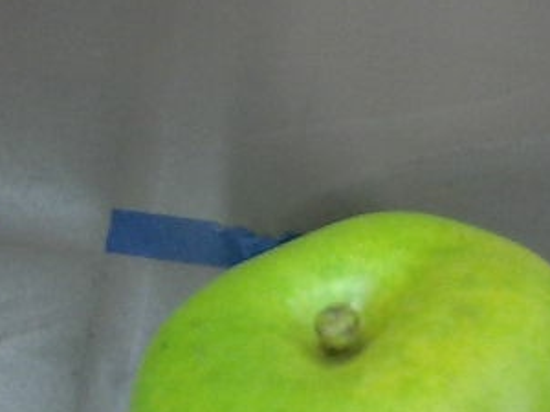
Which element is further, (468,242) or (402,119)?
(402,119)

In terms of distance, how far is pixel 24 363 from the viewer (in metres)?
0.194

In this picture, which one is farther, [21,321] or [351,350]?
[21,321]

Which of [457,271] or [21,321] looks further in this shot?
[21,321]

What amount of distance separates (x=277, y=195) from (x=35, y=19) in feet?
0.209

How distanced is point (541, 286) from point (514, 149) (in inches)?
1.77

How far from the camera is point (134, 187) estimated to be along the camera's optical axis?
186 millimetres

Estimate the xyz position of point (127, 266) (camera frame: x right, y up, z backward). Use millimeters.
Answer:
(-32, -13, -189)

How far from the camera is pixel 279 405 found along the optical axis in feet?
0.418

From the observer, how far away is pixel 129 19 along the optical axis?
0.587ft

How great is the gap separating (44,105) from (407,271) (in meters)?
0.088

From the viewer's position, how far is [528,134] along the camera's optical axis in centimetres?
18.2

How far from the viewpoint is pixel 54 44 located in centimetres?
18.0

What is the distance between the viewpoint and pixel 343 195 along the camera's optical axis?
0.185 metres

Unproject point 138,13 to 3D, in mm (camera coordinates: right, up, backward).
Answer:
(-29, 41, -179)

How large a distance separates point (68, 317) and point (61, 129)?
42 millimetres

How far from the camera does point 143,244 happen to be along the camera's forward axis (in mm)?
188

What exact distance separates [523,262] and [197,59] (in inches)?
3.12

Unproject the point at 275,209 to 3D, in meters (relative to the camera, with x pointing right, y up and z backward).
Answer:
(0.000, -0.001, -0.186)

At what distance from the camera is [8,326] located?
0.193m

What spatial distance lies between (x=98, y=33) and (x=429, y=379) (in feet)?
0.334
